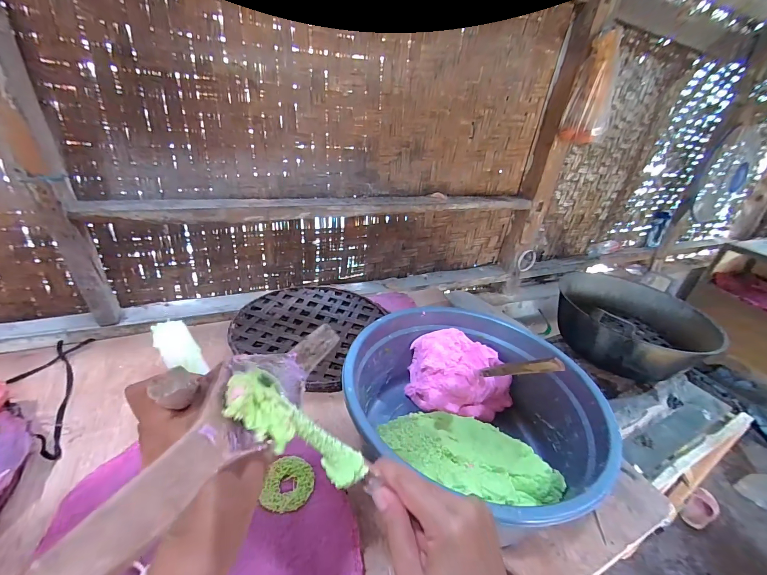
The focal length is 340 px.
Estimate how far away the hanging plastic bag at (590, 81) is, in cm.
96.7
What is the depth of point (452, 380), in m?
0.628
